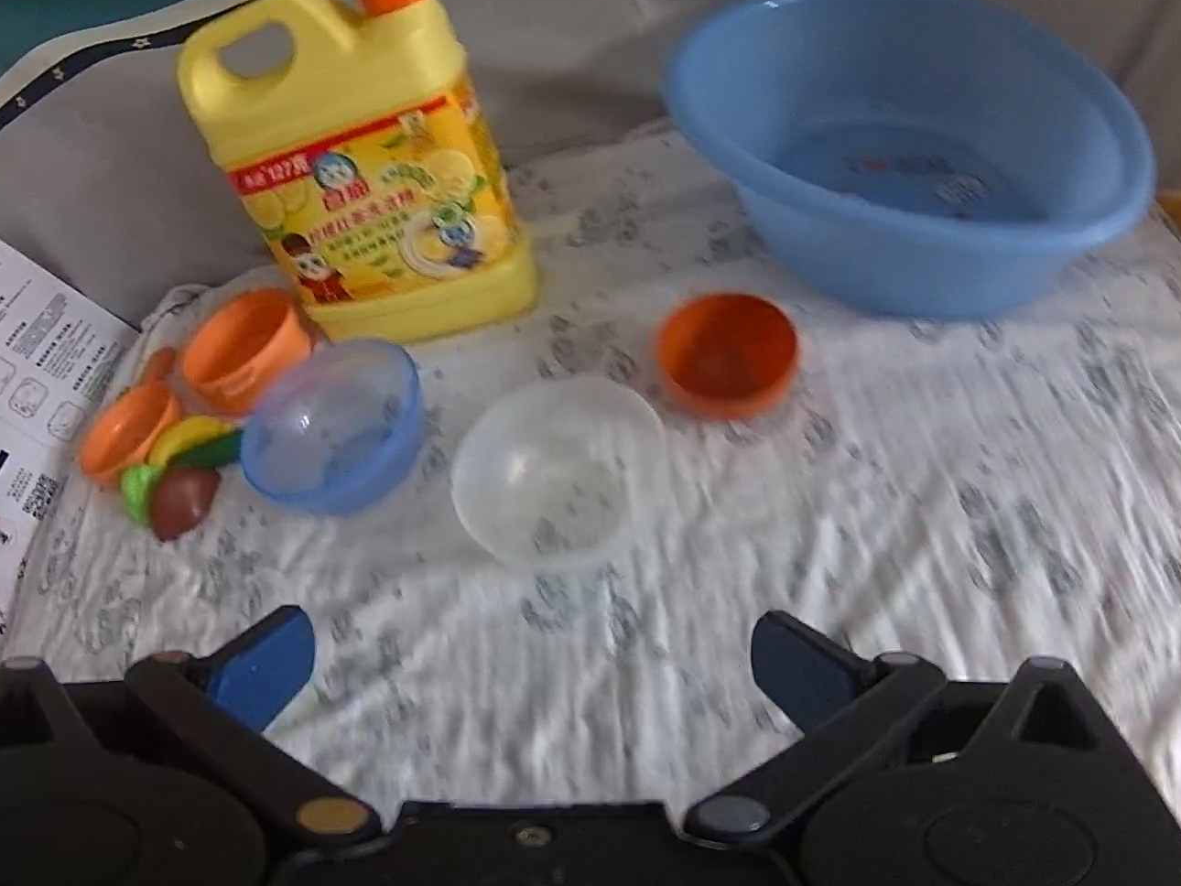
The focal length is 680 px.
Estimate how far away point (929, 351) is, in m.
0.30
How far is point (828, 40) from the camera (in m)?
0.36
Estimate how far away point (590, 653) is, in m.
0.27
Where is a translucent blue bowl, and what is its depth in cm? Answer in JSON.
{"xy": [333, 436], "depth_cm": 38.6}
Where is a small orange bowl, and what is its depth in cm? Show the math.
Location: (725, 349)
Endpoints: (657, 356), (798, 356)
Span in the image = 798 - 657 = 141 px
Actual span ≈ 6.5 cm
Distance from the camera = focal length · actual span / span in the image = 680 · 6.5 / 141 = 31.3 cm
